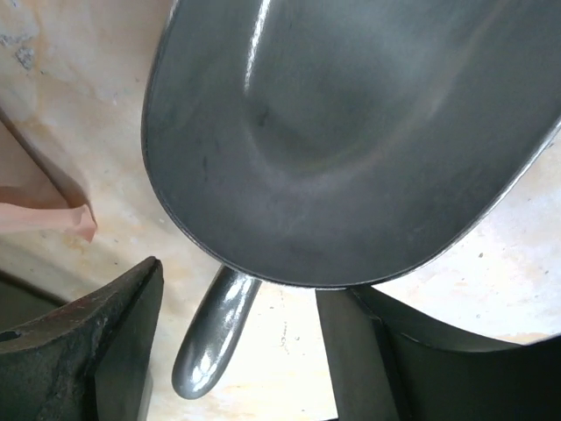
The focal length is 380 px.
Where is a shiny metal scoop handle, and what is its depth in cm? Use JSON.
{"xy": [216, 328], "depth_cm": 14.0}
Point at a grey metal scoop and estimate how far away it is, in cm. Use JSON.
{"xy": [352, 117], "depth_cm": 10.3}
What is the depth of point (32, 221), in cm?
14.4
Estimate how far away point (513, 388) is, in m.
0.046
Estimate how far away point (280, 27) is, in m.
0.095
